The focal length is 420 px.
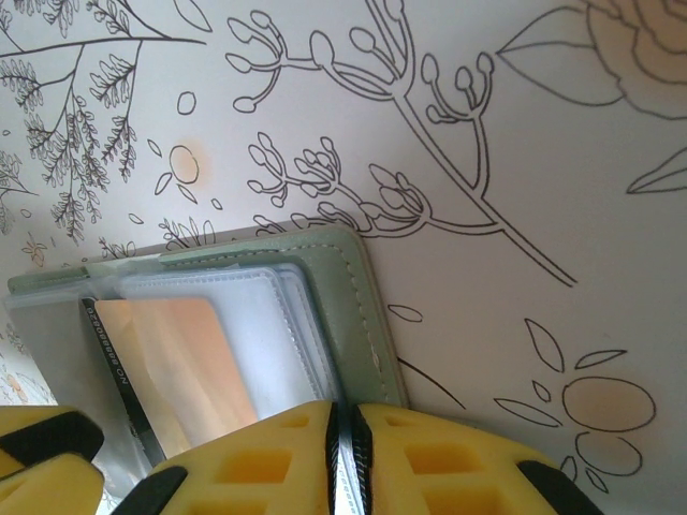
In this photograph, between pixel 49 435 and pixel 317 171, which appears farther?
pixel 49 435

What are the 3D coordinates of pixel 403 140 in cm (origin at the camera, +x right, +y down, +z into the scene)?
(0.9, -1.9, 6.7)

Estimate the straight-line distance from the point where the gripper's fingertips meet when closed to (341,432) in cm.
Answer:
0.6

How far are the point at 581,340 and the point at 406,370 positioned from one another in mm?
33

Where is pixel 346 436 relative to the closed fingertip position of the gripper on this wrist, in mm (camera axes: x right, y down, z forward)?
(-1, 6, 3)

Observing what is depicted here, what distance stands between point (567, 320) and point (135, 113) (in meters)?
0.098

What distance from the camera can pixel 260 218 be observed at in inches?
3.49

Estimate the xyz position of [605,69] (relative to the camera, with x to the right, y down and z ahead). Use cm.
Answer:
(3.2, -2.3, 5.1)

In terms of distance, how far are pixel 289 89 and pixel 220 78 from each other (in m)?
0.016

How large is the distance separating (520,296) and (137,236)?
0.319 ft

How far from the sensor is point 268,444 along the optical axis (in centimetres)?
7.0

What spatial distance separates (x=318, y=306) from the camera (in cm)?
8.6

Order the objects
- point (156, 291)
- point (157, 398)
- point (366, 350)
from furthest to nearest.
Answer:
point (157, 398), point (156, 291), point (366, 350)

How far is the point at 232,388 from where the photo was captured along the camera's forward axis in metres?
0.106

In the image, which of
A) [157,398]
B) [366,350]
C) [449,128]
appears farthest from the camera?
[157,398]

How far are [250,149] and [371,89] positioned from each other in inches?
1.14

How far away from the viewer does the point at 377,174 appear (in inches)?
2.81

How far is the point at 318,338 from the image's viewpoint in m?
0.086

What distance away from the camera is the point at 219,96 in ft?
0.268

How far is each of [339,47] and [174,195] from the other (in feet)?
0.182

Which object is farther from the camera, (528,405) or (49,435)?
(49,435)

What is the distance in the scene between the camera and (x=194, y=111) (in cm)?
8.6

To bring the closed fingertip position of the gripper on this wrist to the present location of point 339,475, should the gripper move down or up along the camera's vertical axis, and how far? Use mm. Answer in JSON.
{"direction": "down", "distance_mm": 18}

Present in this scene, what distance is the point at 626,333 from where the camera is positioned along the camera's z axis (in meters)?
0.061

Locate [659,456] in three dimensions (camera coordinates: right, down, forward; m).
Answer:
(0.050, 0.032, 0.066)

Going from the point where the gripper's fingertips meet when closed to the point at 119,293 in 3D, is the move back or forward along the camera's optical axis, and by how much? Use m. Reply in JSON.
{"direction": "forward", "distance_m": 0.023}

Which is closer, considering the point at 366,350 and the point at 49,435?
the point at 366,350
